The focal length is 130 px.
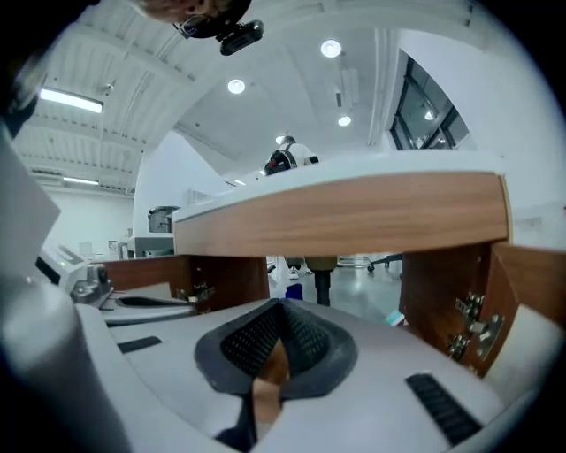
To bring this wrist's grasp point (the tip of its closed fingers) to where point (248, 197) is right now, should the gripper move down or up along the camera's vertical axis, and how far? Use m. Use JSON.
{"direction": "up", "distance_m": 0.096}

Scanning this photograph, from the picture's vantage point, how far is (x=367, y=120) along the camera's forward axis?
4.07 metres

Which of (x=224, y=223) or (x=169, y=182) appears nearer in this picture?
(x=224, y=223)

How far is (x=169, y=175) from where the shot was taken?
243.0 cm

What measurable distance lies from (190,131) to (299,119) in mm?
4779

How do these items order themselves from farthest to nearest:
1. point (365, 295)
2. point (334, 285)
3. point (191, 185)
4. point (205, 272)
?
point (191, 185), point (334, 285), point (365, 295), point (205, 272)

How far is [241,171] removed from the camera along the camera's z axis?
763.9 cm

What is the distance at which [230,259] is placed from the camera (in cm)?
40.9

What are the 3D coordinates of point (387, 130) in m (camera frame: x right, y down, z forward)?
(4.155, -4.000, 3.694)

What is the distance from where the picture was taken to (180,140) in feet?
9.07

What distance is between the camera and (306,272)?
56.62 inches

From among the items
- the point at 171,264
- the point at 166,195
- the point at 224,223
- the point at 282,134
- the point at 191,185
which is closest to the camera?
the point at 224,223

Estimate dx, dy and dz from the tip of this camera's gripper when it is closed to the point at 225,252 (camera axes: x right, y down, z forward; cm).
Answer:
(-7.5, -2.3, 7.3)

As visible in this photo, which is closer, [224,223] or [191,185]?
[224,223]

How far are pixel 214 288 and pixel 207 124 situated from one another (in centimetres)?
676.7

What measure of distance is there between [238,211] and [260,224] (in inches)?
1.55

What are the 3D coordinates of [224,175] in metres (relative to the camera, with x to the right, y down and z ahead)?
(-3.885, -3.721, 8.069)

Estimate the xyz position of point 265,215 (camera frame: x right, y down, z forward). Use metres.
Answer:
(-0.020, -0.019, 0.153)

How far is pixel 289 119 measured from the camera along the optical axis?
15.144 feet

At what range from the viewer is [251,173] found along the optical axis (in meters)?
7.74

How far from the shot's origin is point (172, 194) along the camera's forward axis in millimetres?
2551

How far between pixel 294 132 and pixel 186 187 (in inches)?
202.82

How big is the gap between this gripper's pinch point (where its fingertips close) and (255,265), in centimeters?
43.5

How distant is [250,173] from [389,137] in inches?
288.91

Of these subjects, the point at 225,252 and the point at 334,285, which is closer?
the point at 225,252

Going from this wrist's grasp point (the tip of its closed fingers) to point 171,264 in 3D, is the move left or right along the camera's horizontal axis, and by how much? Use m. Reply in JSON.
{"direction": "left", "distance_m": 0.221}

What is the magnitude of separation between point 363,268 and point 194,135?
7.64 meters
